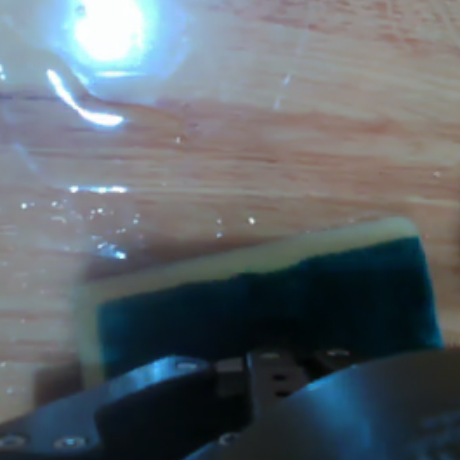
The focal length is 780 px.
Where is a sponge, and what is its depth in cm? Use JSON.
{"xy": [325, 290], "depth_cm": 20.9}
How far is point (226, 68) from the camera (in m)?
0.229
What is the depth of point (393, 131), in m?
0.231
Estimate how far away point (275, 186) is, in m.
0.231
